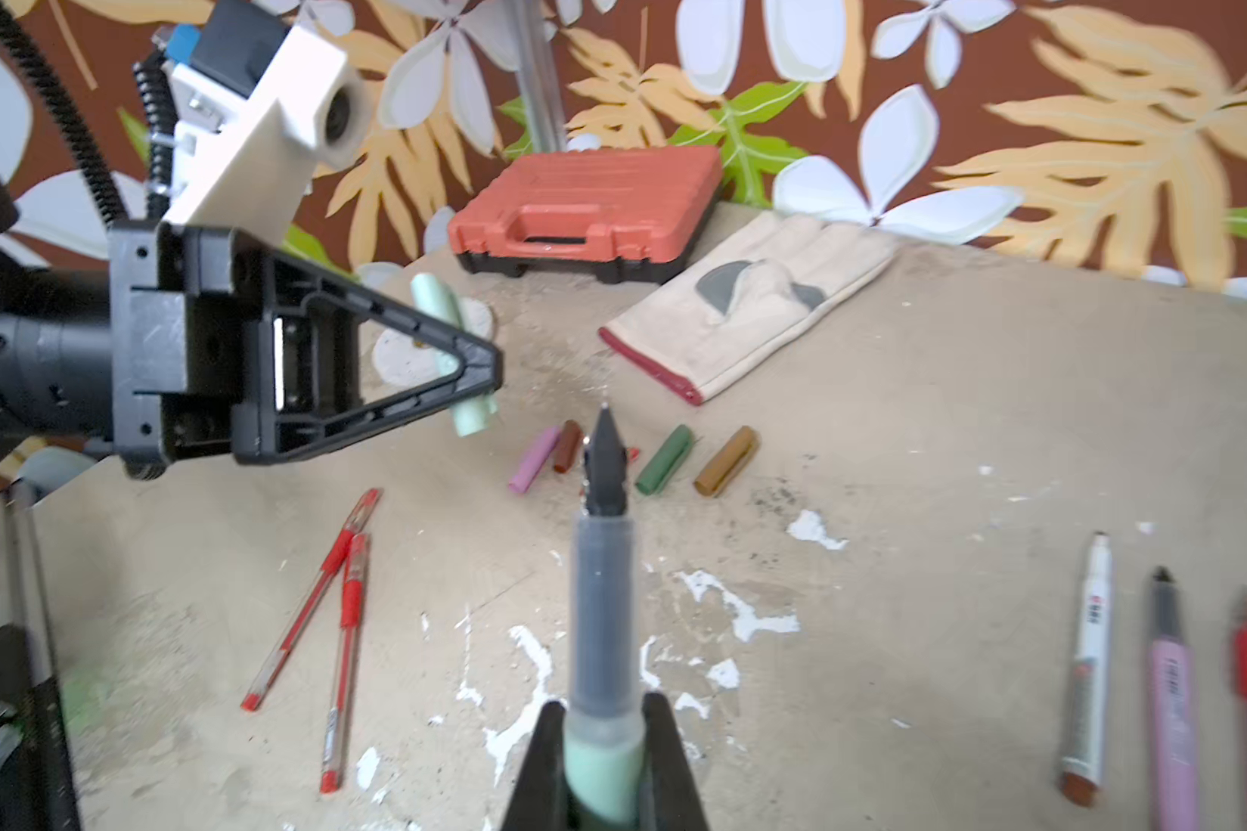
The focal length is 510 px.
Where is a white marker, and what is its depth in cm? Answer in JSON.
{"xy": [1082, 758], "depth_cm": 20.5}
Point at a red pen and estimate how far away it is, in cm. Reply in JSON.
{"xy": [361, 512], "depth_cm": 37.4}
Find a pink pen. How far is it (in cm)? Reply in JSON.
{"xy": [1173, 704], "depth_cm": 20.9}
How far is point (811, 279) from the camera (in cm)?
43.6
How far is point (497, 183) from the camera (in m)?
0.604
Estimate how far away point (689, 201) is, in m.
0.484
